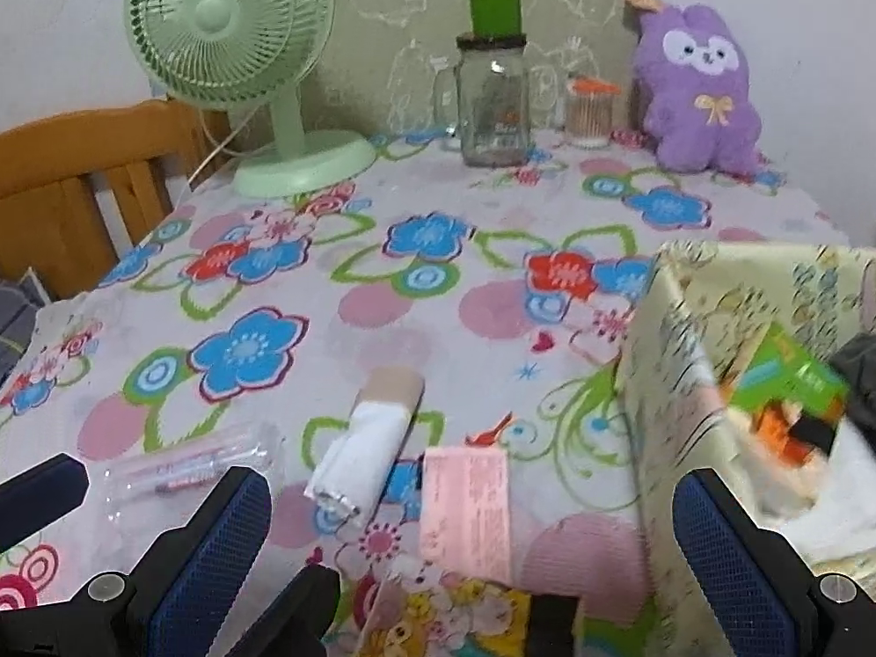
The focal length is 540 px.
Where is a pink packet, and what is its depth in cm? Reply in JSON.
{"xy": [467, 507], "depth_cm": 22.4}
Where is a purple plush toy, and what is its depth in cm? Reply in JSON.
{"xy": [700, 93], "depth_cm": 49.5}
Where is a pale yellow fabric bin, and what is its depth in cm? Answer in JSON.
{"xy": [687, 427], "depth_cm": 15.6}
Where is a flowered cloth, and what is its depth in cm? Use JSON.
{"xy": [317, 357], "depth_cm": 32.5}
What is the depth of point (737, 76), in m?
0.498
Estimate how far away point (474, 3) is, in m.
0.463
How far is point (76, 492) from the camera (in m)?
0.135
